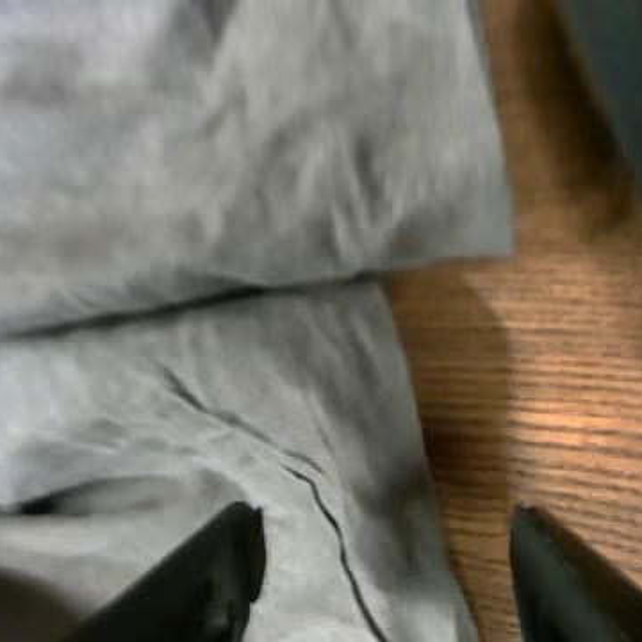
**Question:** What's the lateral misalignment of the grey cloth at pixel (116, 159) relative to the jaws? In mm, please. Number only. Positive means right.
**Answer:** -69

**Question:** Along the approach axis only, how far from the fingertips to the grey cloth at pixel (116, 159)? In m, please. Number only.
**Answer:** 0.078

